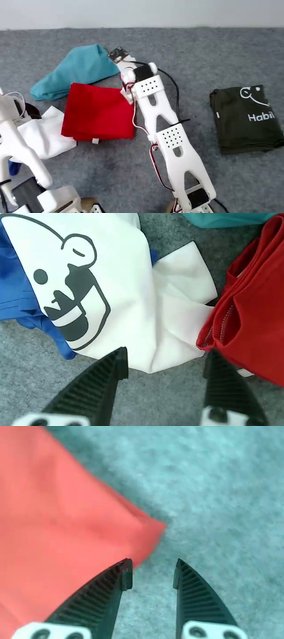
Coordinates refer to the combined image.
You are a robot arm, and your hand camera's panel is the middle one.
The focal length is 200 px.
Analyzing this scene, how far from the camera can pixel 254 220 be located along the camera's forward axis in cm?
19.3

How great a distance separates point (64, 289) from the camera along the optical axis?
155mm

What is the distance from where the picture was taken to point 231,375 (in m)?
0.101

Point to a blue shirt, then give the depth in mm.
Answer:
[14,301], 208 mm

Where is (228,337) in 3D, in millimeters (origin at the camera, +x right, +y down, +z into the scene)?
(89, 19, 212)

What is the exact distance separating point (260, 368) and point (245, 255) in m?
0.120

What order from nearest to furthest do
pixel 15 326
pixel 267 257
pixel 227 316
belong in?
pixel 267 257
pixel 227 316
pixel 15 326

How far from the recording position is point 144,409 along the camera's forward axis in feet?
0.843

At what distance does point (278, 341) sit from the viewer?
0.212m

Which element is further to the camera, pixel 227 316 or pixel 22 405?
pixel 22 405

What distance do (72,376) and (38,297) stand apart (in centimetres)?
13.2

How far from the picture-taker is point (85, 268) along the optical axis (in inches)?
6.22

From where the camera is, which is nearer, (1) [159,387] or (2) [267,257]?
(2) [267,257]

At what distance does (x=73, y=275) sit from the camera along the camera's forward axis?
0.156 m

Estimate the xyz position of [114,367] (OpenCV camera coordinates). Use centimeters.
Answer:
(-1.5, 2.6, 11.2)

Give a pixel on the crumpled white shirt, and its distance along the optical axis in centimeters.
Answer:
[132,301], 17.3 centimeters

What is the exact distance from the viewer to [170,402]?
25.6 cm

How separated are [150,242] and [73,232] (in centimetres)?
8.9

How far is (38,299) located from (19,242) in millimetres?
43
